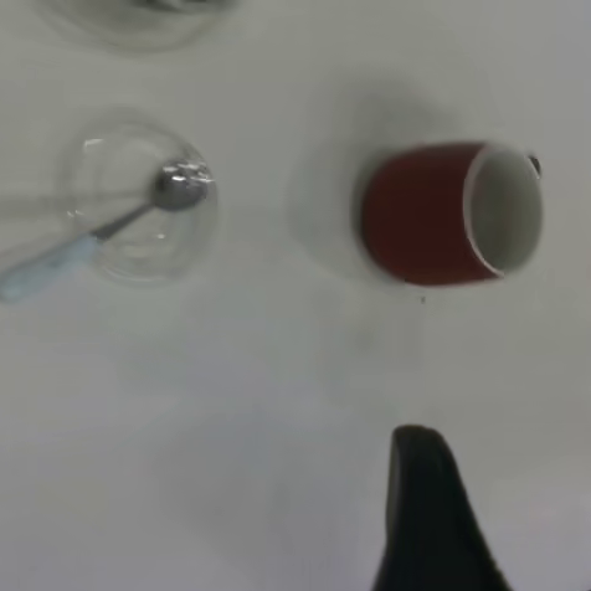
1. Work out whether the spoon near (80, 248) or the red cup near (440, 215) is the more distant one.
The red cup lies farther out.
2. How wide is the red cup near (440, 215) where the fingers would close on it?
Somewhere near 4.5 in.
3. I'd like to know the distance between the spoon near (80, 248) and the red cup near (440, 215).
I'd say 8.2 in.
